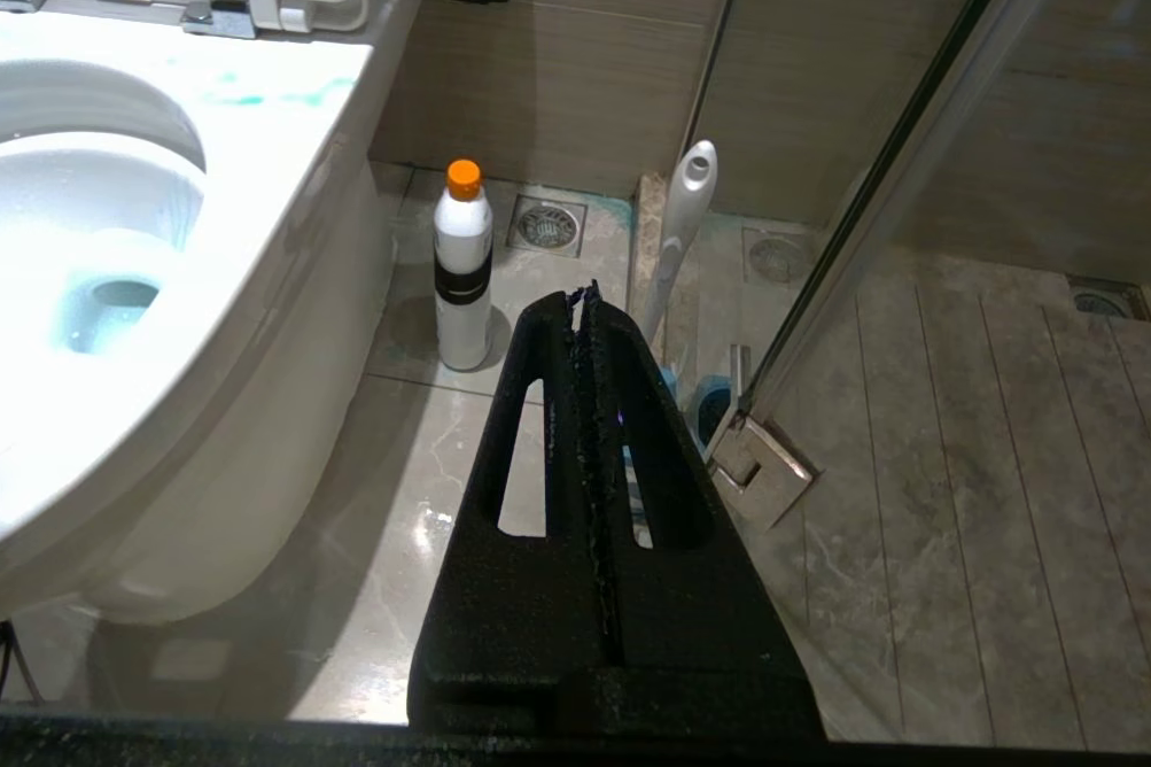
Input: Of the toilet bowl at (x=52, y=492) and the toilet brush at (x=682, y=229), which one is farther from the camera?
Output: the toilet brush
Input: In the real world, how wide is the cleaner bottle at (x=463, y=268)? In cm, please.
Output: 5.8 cm
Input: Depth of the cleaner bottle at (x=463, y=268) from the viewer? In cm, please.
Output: 74.3 cm
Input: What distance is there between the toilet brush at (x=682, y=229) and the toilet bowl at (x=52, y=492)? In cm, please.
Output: 39.5 cm
